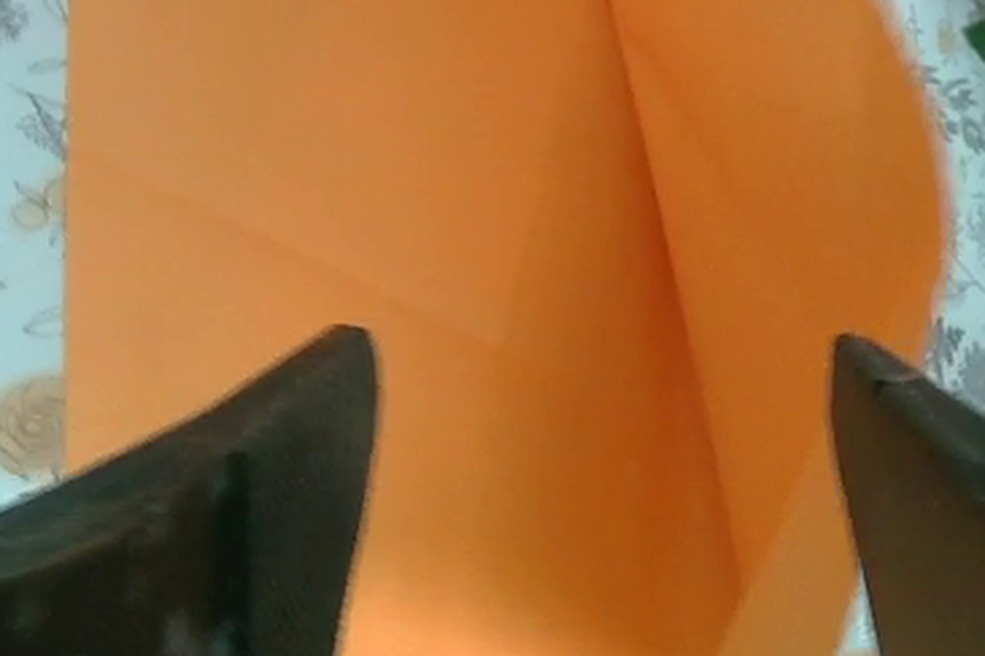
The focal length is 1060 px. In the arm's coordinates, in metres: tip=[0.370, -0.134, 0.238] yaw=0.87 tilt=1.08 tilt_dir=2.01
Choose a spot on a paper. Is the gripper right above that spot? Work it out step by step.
Paper: at (360, 58)
Going straight down, the gripper lands at: (165, 311)
Error right in the picture ≈ 0.062 m
Error up in the picture ≈ 0.086 m
Picture right, in the arm's axes = (cos(yaw), sin(yaw)) = (cos(0.87), sin(0.87)) = (0.645, 0.764)
Picture up, in the arm's axes = (-sin(yaw), cos(yaw)) = (-0.764, 0.645)
Move = error right × picture right + error up × picture up = 0.062 × (0.645, 0.764) + 0.086 × (-0.764, 0.645) = (-0.026, 0.103) m
Target = tip + move = (0.370, -0.134) + (-0.026, 0.103) = (0.344, -0.031) m
Length of the move = √((-0.026)² + 0.103²) = 0.106 m
Lined up (within 0.02 m)? 0.106 ≥ 0.02, so no
